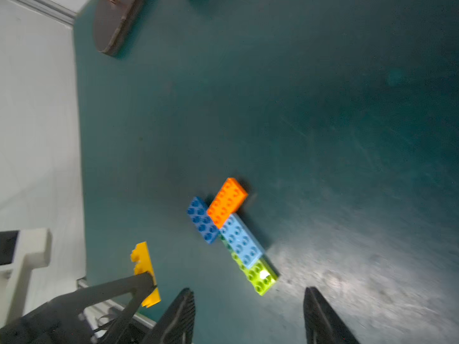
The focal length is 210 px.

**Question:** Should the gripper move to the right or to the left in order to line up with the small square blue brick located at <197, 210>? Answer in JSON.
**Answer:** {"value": "left"}

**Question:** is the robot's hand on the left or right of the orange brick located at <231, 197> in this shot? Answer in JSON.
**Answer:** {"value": "right"}

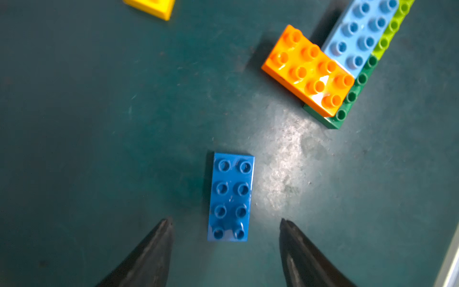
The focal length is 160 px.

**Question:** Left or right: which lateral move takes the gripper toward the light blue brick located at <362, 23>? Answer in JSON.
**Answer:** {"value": "right"}

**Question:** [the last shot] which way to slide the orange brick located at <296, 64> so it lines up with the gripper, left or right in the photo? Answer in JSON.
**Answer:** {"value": "left"}

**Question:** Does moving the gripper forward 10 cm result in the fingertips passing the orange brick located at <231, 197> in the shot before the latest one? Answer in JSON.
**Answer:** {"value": false}

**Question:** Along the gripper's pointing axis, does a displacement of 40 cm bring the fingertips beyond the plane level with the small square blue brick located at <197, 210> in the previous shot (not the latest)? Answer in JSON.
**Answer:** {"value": true}

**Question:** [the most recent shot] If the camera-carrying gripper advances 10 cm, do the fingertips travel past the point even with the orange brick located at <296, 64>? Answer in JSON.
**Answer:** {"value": true}

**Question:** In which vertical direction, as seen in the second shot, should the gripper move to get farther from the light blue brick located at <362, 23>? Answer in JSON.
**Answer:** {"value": "down"}

